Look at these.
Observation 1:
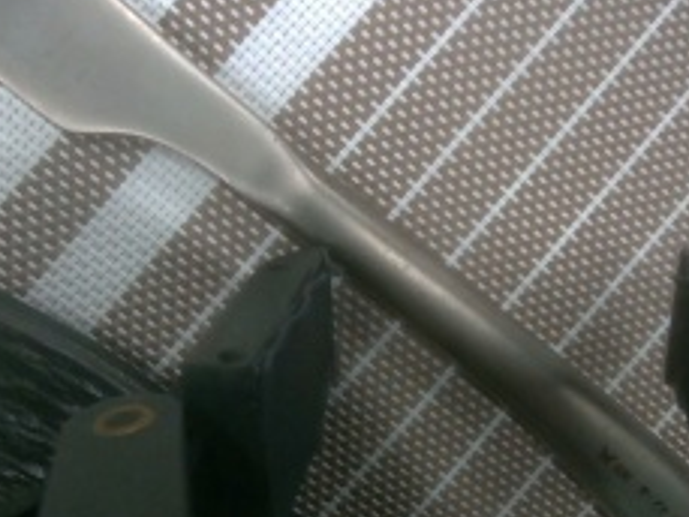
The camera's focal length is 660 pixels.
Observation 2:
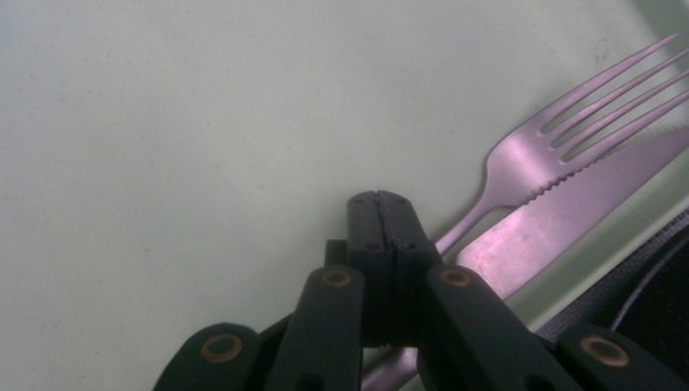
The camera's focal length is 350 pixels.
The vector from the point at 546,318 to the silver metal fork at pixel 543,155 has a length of 2.0 inches.
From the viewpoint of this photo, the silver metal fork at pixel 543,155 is 4.6 inches away.
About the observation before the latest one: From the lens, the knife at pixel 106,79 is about 4.1 inches away.
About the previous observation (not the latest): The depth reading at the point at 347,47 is 4.1 inches.
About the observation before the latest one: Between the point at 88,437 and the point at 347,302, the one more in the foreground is the point at 88,437.
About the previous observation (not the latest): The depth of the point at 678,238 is 4.3 inches.
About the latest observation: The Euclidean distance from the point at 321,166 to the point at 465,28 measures 2.6 inches.
